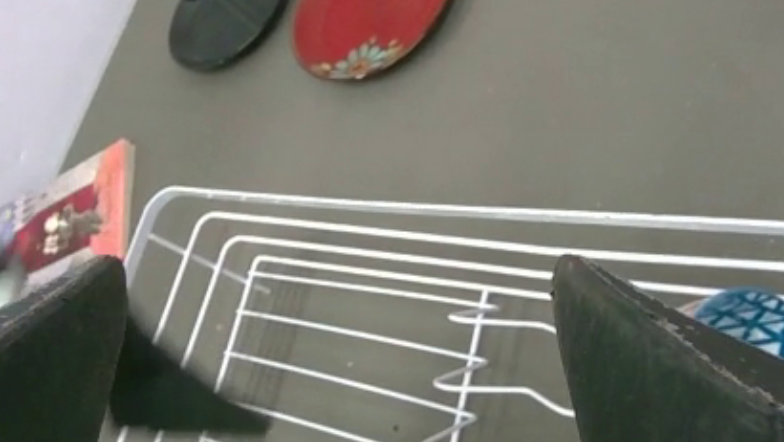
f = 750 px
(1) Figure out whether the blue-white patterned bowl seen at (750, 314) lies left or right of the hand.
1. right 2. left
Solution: 1
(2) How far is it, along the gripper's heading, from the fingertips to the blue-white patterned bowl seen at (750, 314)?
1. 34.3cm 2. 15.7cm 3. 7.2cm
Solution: 3
